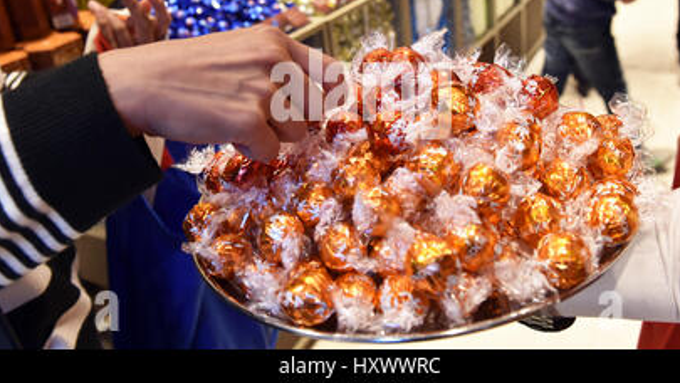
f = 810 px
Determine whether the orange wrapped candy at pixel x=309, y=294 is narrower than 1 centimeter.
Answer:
no
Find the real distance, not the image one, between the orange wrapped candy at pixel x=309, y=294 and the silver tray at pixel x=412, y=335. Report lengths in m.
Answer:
0.067 meters
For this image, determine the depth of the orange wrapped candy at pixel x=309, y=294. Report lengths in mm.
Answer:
501 millimeters
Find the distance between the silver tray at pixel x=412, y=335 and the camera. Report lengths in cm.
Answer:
48.7 centimeters
